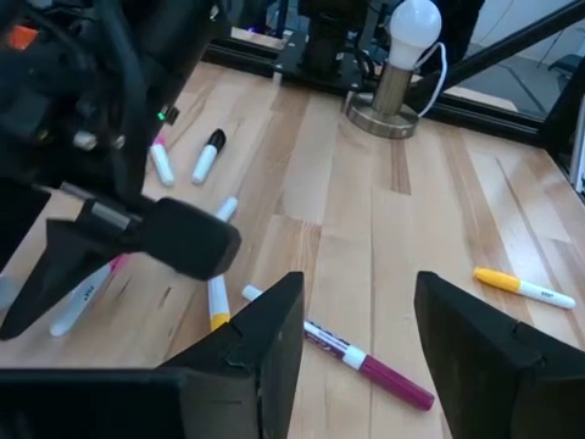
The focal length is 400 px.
Which way must the lamp at pixel [377, 111] move, left or right in the image, to line up with the gripper?
left
If the lamp at pixel [377, 111] stays put, does the magenta-and-white marker at pixel [346, 353] need a nudge closer to the camera or farther from the camera to meet it?
farther
With the magenta-and-white marker at pixel [346, 353] as the reference, is the lamp at pixel [377, 111] down or up on screen?
up
